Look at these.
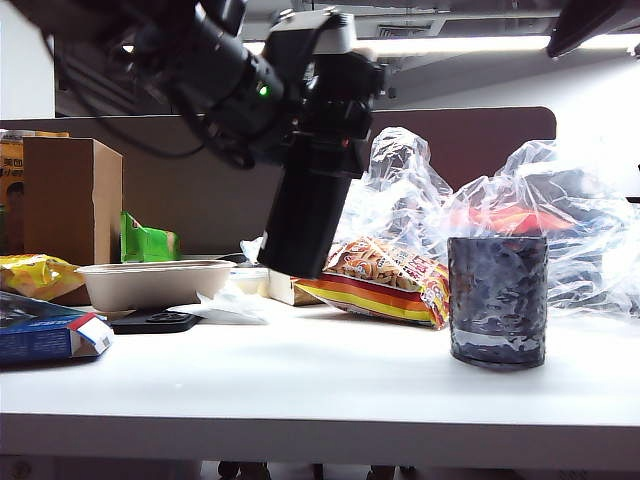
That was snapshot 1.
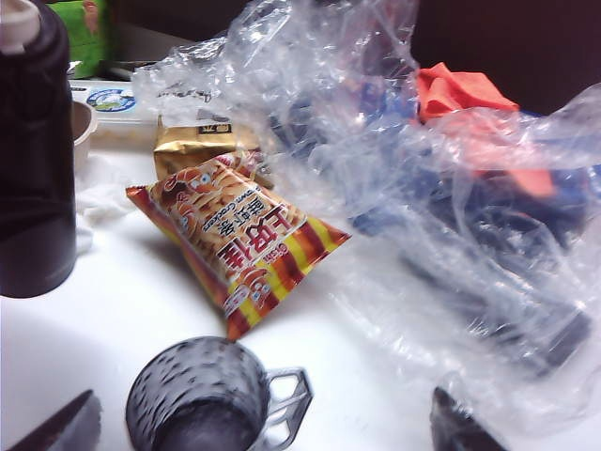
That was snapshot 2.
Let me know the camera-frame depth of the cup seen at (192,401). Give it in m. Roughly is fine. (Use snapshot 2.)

0.30 metres.

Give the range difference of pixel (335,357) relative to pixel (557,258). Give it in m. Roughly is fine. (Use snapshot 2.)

0.05 metres.

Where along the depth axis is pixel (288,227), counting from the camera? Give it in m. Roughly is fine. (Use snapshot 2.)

0.39 metres.

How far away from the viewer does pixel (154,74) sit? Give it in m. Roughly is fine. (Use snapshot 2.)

0.50 metres.

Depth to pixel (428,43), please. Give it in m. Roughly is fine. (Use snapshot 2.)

0.59 metres.

